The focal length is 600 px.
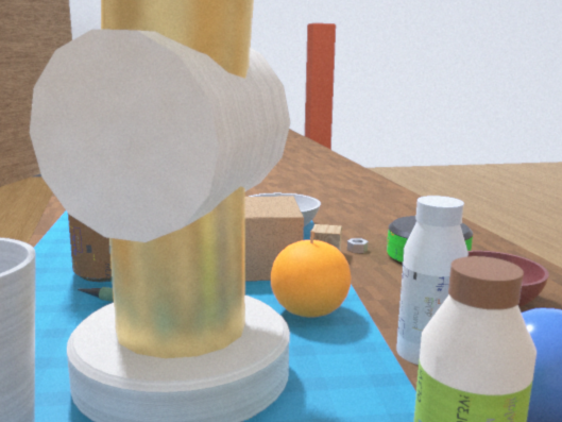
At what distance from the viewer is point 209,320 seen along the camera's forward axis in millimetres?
341

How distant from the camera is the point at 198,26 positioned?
29.4 cm

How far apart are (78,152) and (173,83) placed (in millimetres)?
65

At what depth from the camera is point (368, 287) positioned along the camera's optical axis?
1.764ft

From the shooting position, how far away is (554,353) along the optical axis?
0.308 m

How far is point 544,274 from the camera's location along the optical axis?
1.604 ft

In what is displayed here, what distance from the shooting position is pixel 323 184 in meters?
0.953

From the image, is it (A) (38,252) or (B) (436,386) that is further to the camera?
(A) (38,252)

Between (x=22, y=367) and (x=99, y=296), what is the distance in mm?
225

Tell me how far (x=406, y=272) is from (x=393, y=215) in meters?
0.386

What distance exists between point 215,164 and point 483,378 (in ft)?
0.494

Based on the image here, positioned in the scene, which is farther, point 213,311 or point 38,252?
point 38,252

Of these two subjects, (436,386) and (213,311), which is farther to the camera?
(213,311)

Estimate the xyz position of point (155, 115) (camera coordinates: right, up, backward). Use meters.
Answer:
(-0.059, 0.045, -0.284)

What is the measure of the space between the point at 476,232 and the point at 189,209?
0.504m

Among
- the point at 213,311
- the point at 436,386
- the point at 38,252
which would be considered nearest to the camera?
the point at 436,386

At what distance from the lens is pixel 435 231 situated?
38.5 cm

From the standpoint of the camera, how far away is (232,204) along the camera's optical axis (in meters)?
0.337

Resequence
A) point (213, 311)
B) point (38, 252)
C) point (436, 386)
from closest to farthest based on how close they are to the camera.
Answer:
point (436, 386) < point (213, 311) < point (38, 252)

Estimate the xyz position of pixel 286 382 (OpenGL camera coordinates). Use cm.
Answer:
(0.3, -10.7, -37.2)

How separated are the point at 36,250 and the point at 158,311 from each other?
0.345 m

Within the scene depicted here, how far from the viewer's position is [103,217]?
30.7 centimetres

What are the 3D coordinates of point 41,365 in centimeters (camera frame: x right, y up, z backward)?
(-15.8, -10.2, -39.9)
